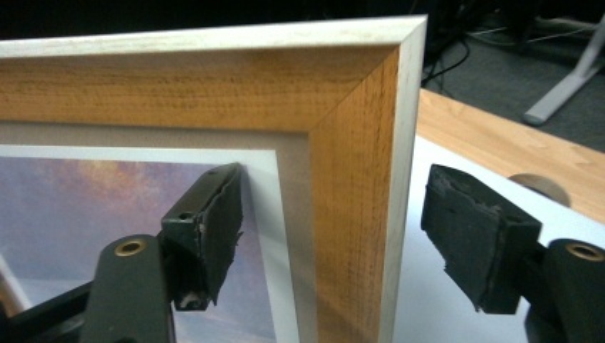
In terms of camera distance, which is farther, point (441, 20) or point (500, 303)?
point (441, 20)

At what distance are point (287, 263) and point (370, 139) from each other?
50 millimetres

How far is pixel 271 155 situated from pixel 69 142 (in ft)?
0.23

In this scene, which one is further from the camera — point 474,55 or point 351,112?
point 474,55

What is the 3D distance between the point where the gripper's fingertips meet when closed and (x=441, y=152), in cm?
22.2

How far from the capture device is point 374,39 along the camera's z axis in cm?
6.4

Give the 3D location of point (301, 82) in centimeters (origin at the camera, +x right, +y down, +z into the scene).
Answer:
(0.0, -2.1, 7.1)

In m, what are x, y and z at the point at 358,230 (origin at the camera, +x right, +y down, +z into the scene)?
(0.016, 0.016, 0.085)

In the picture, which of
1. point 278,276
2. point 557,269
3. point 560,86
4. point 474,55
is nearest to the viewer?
point 557,269

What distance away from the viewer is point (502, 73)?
1358 millimetres

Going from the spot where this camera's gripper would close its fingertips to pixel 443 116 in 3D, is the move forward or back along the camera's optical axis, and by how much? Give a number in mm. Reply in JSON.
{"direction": "forward", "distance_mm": 242}

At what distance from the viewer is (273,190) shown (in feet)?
0.30

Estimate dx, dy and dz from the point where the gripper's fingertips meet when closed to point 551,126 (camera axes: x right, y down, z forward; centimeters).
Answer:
(90.7, -17.5, 101.1)

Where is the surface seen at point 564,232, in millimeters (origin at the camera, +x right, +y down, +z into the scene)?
(191, 43, 222)

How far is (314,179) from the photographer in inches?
3.30

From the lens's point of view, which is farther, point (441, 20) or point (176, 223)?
point (441, 20)

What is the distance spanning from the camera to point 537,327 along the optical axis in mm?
62

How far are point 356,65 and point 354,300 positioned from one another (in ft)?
0.22

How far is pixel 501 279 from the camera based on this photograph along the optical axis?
7.0 centimetres

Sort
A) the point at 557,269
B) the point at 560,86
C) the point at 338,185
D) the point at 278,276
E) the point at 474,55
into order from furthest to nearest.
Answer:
the point at 474,55 → the point at 560,86 → the point at 278,276 → the point at 338,185 → the point at 557,269

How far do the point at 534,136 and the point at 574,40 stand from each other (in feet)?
5.27

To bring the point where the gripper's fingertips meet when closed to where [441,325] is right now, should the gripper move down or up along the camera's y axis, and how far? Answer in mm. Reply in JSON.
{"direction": "down", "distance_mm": 88}

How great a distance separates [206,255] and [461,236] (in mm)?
63

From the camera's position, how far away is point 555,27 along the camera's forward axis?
138.4cm

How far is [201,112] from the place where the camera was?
8.3 cm

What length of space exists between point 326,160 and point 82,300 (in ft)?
0.20

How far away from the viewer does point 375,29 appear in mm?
65
